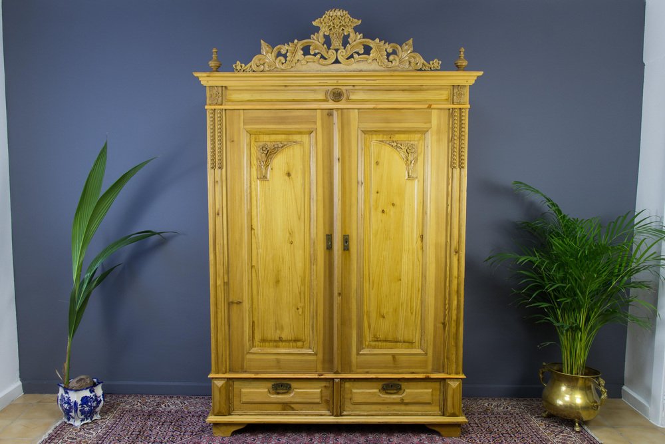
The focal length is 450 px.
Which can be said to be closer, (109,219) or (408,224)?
(408,224)

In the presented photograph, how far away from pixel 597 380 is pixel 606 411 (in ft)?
1.21

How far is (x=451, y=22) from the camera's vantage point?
110 inches

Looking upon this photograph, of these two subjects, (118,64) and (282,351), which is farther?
(118,64)

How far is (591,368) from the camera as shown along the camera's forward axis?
2.66 m

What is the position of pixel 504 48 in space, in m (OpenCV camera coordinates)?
(1.06, -1.07, 2.81)

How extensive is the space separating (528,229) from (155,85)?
98.8 inches

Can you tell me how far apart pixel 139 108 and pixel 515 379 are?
295 centimetres

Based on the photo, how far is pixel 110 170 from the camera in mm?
2895

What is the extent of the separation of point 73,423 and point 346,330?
165cm

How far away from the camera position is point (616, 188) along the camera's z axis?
287 cm

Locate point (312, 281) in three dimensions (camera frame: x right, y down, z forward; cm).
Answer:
(-11, 31, 240)

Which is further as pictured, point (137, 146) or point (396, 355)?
point (137, 146)

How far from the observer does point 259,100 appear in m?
2.34

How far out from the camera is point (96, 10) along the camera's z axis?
284cm

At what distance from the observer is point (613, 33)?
9.17ft

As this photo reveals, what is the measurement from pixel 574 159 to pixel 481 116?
648 millimetres

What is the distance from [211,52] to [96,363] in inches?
84.0

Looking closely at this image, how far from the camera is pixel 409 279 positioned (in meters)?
2.39

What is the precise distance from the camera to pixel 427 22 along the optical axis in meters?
2.81

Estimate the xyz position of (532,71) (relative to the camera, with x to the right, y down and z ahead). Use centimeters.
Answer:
(124, -93, 282)
